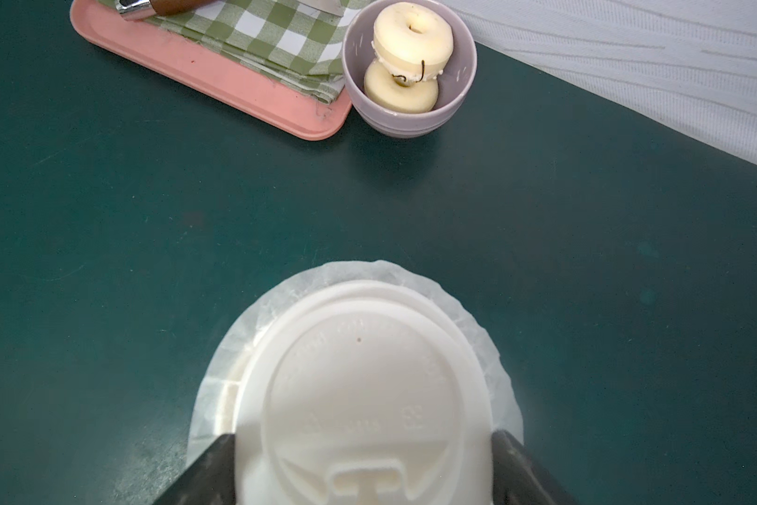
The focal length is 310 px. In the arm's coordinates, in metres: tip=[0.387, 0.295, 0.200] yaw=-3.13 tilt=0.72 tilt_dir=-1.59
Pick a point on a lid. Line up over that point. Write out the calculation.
Lid: pixel (360, 389)
Going straight down, the gripper lands at: (353, 456)
Offset right in the image ~ 0.002 m
Offset up in the image ~ 0.018 m
Image right, in the arm's axes = (cos(yaw), sin(yaw)) = (cos(-3.13), sin(-3.13)) = (-1.000, -0.012)
Image up, in the arm's axes = (-sin(yaw), cos(yaw)) = (0.012, -1.000)
Move = offset right * image right + offset up * image up = 0.002 * (-1.000, -0.012) + 0.018 * (0.012, -1.000) = (-0.002, -0.018) m
Goal = tip + move = (0.387, 0.295) + (-0.002, -0.018) = (0.385, 0.277) m
Distance to move = sqrt((-0.002)**2 + (-0.018)**2) = 0.018 m
Lined up to begin with (within 0.02 m)? 0.018 < 0.02, so yes
